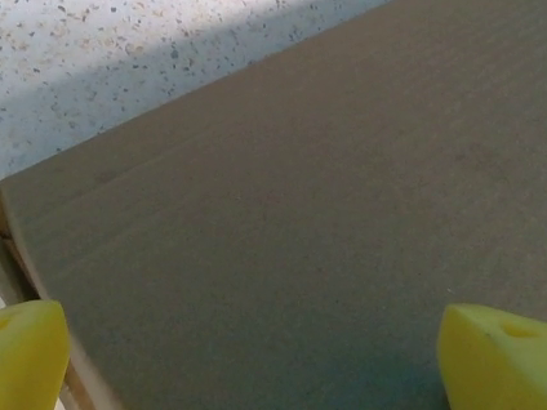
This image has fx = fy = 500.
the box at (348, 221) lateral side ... Right
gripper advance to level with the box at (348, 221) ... 0.046 m
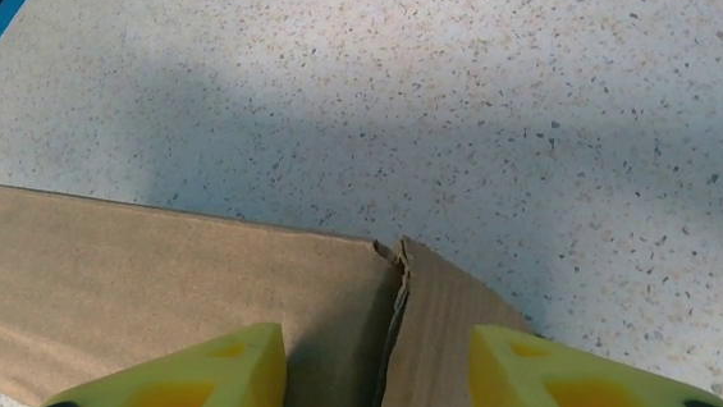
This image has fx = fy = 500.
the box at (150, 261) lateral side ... Left
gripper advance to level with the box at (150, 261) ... 0.032 m
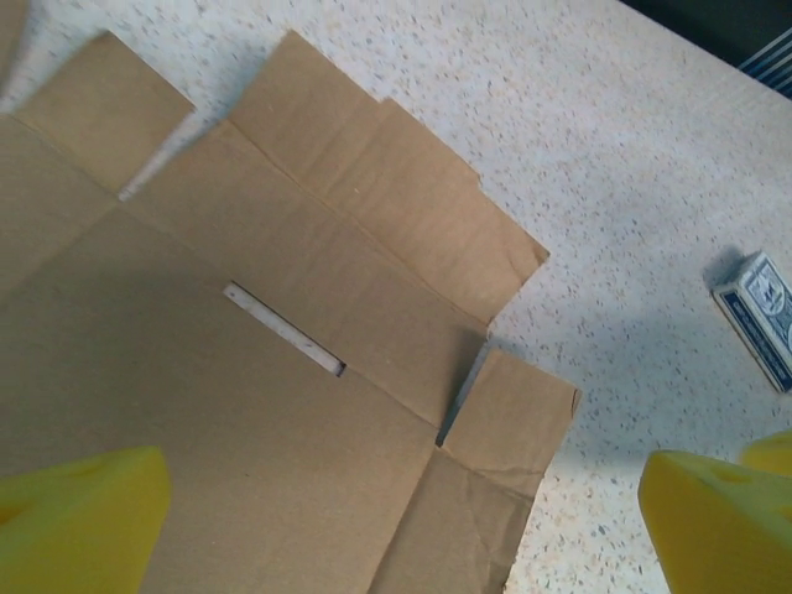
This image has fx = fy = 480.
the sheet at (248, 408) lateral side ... Left
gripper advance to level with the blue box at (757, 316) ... 0.229 m
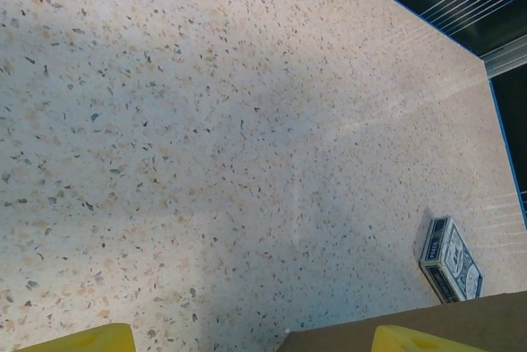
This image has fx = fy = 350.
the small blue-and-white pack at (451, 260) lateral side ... Right
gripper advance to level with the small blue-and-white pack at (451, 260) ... 0.205 m
